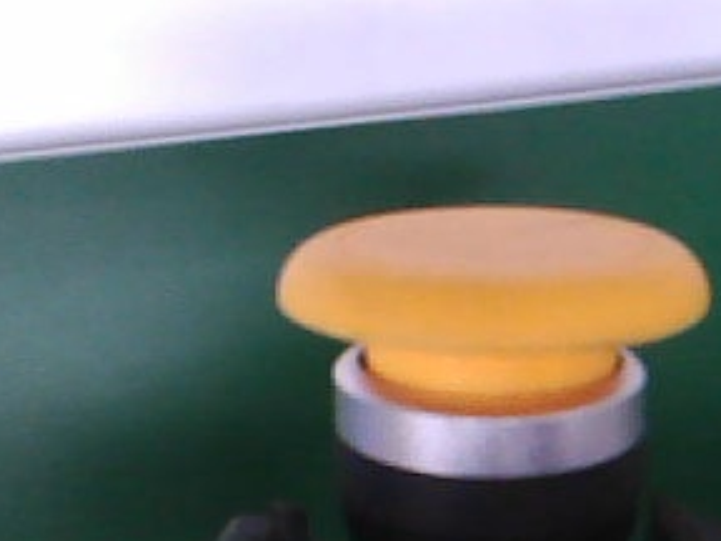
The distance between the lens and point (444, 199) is 19.4 cm.
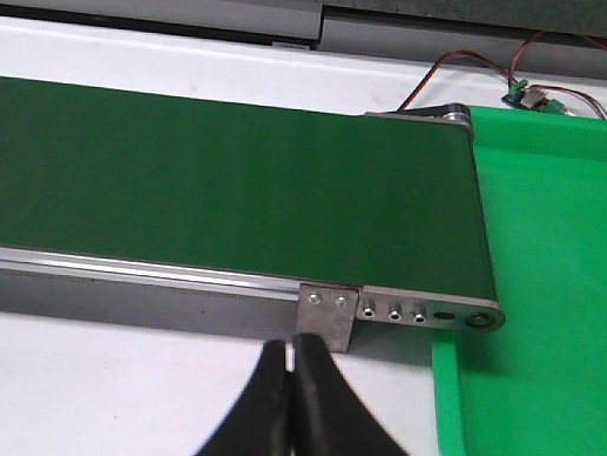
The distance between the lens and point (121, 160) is 36.3 cm.
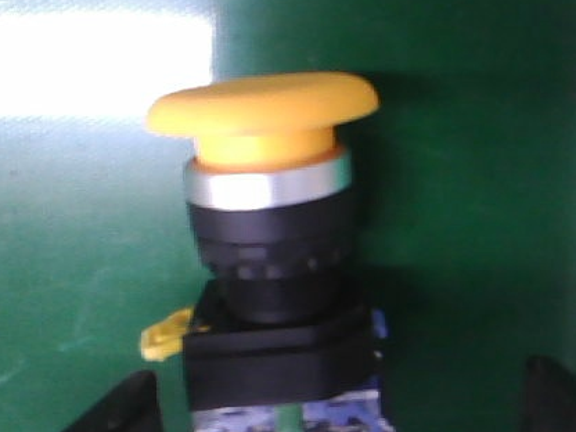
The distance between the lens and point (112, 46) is 13.1 cm.
